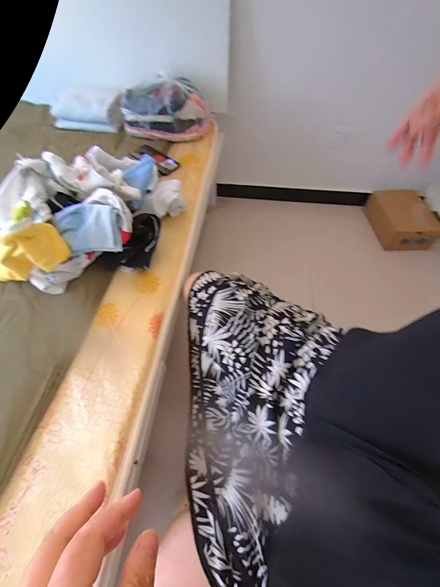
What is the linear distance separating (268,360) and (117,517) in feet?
1.169

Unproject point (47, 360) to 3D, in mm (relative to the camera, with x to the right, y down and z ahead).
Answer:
(-331, 129, 508)

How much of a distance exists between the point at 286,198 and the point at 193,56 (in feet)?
2.245

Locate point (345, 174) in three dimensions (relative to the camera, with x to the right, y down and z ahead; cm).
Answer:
(54.8, -51.7, 115.2)

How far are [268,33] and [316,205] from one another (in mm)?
752

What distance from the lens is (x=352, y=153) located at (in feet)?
3.352

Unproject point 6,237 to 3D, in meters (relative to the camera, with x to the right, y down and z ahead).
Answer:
(-0.373, -0.097, 0.463)

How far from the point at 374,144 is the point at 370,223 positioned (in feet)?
1.258

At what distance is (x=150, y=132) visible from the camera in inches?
35.43

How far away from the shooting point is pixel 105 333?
54.8cm

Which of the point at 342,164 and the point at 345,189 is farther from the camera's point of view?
the point at 345,189

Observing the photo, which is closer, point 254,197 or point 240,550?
point 240,550

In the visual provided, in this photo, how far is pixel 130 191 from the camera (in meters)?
0.635

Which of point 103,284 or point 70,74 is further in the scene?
point 70,74

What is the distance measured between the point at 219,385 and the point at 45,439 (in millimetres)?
308

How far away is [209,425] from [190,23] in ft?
3.851

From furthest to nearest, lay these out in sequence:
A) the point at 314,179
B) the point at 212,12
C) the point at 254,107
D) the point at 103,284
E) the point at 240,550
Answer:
the point at 314,179 > the point at 254,107 > the point at 212,12 > the point at 103,284 > the point at 240,550

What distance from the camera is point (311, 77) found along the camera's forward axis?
0.727 meters

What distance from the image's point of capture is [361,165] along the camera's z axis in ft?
3.535

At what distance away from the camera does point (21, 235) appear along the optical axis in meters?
0.473

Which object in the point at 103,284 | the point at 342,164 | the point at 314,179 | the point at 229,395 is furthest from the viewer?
the point at 314,179

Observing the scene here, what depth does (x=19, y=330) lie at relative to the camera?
1.768ft

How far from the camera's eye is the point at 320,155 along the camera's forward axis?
3.564ft
